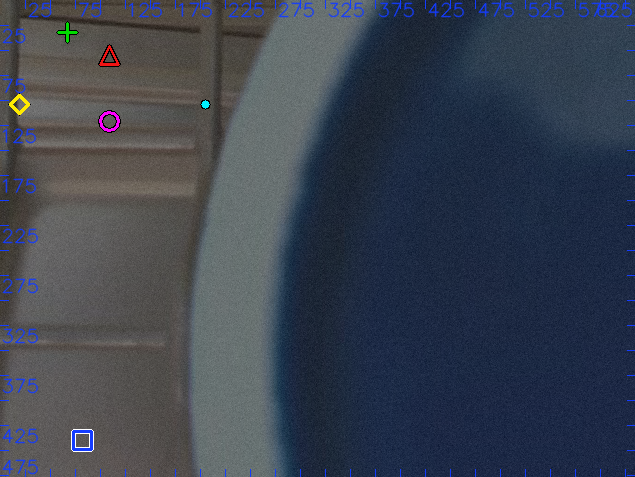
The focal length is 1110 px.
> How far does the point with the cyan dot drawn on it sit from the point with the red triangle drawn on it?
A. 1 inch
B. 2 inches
B. 2 inches
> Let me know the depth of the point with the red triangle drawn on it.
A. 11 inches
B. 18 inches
B. 18 inches
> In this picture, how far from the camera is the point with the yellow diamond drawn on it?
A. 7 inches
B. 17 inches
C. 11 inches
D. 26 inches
B. 17 inches
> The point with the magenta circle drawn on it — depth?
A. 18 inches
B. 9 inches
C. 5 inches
A. 18 inches
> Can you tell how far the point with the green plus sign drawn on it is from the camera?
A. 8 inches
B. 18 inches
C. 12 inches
B. 18 inches
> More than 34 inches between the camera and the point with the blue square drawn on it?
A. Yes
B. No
B. No
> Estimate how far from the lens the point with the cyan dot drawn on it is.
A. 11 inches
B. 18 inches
B. 18 inches
